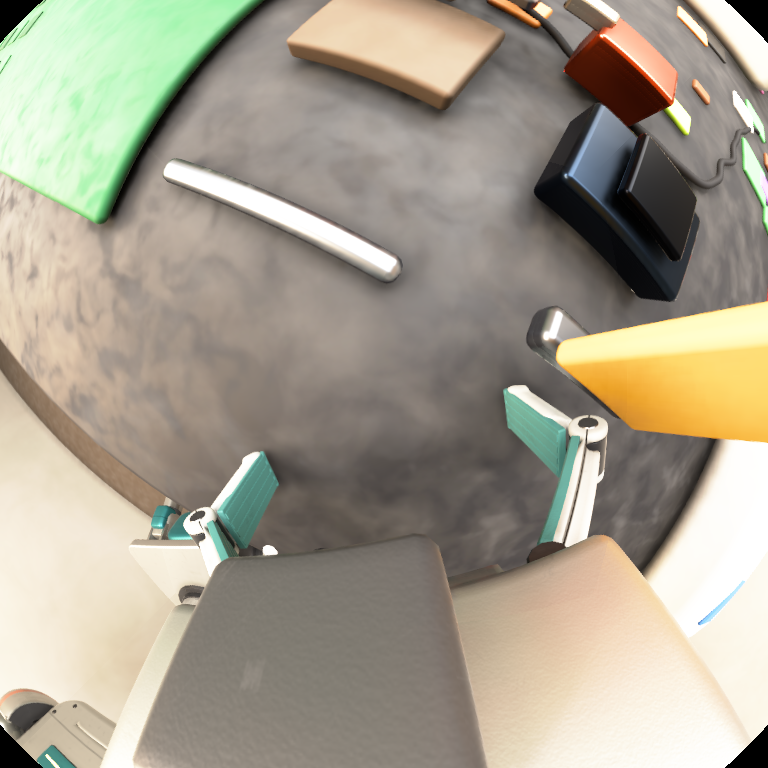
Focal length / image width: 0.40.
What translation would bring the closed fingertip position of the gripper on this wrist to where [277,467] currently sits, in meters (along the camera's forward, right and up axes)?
(0.006, -0.065, -0.018)

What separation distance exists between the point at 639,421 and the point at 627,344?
2.00 inches

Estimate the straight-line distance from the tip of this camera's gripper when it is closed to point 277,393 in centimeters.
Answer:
6.5

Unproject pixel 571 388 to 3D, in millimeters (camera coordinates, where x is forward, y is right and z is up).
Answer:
(166, 115, -3)

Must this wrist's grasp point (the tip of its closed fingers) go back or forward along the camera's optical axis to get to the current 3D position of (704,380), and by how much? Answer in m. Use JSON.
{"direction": "back", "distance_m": 0.123}

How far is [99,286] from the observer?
13.8cm

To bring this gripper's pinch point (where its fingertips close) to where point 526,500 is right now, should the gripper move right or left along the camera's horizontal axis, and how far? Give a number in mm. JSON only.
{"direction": "right", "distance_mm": 98}

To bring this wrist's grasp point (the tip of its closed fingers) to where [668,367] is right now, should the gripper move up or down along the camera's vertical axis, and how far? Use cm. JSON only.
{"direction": "up", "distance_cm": 3.6}

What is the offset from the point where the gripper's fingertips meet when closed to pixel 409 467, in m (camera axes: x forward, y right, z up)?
(0.008, 0.014, -0.017)

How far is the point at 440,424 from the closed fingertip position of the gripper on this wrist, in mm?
32

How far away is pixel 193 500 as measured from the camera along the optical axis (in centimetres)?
18.4

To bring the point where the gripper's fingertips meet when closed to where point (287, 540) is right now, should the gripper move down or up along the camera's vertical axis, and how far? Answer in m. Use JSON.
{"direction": "down", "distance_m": 0.079}

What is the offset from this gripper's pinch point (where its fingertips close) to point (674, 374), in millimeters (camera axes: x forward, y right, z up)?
(-115, 74, 35)

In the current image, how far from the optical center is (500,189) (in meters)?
0.134

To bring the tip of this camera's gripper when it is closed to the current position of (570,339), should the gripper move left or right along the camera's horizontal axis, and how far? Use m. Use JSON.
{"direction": "right", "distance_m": 0.061}

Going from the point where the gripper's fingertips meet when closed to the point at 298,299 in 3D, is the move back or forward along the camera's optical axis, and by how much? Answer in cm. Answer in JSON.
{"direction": "back", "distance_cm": 2.1}

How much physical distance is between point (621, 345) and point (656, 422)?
0.154 feet

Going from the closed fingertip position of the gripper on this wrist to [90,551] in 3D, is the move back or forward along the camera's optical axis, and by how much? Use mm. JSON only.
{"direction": "forward", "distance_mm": 556}

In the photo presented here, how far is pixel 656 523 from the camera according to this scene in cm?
21.4

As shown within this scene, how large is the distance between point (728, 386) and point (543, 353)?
2.69 inches
